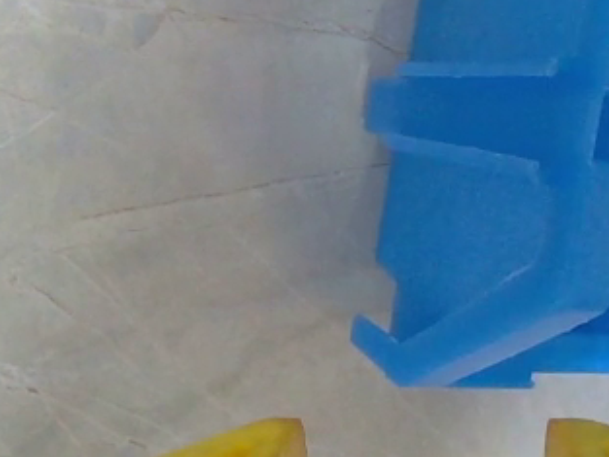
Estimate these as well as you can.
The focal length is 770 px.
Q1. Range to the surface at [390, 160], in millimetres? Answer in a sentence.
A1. The range from the camera to the surface at [390, 160] is 232 mm.

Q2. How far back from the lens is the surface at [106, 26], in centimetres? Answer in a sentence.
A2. From the lens, the surface at [106, 26] is about 20.3 cm away.

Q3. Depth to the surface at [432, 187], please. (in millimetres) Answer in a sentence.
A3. From where the picture was taken, the surface at [432, 187] is about 193 mm away.

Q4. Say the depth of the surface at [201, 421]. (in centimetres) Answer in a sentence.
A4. In camera coordinates, the surface at [201, 421] has a depth of 23.0 cm.

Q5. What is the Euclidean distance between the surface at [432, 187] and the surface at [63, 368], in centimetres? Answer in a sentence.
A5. Taking depth into account, the surface at [432, 187] and the surface at [63, 368] are 10.9 cm apart.

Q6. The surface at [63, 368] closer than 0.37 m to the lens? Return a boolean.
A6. True

